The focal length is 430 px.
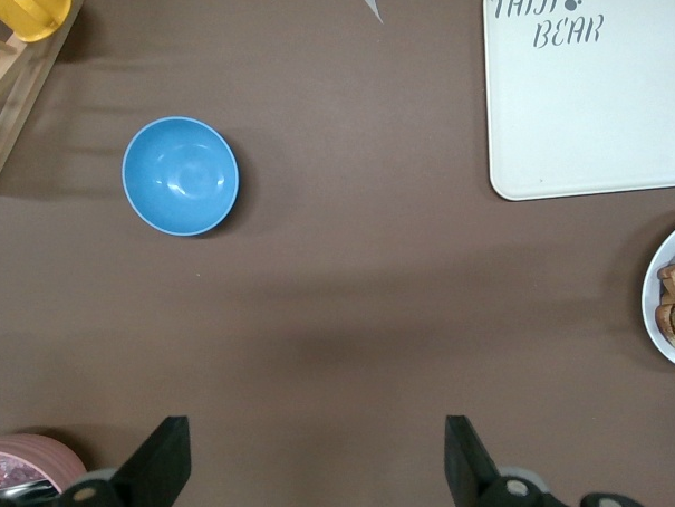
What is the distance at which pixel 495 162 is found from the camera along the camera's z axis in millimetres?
533

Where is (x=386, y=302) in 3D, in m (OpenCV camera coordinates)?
(0.064, 0.063, 0.561)

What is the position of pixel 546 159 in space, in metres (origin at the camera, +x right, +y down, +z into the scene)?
(0.259, -0.117, 0.531)

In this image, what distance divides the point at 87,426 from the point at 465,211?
1.932 feet

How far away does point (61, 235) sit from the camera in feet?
1.845

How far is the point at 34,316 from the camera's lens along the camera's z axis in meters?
0.578

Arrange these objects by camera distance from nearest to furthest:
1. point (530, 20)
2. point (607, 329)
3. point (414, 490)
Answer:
1. point (530, 20)
2. point (607, 329)
3. point (414, 490)

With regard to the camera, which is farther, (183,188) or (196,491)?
(196,491)

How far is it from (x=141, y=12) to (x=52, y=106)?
15.9 centimetres

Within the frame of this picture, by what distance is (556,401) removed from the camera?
0.571m

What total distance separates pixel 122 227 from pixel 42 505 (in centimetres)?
50.4

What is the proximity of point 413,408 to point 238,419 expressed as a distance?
240 mm

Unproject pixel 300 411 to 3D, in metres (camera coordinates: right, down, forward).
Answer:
(-0.050, 0.215, 0.584)

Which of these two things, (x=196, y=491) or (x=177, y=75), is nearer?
(x=177, y=75)

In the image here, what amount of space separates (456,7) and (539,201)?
0.834 ft

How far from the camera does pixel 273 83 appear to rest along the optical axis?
20.81 inches

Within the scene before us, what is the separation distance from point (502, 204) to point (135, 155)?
445mm

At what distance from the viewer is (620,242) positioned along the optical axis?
1.778ft

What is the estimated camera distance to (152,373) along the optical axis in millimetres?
584

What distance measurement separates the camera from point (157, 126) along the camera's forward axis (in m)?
0.496

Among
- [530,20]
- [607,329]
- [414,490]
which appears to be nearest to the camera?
[530,20]

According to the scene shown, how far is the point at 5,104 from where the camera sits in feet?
1.709

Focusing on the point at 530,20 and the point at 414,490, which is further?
the point at 414,490
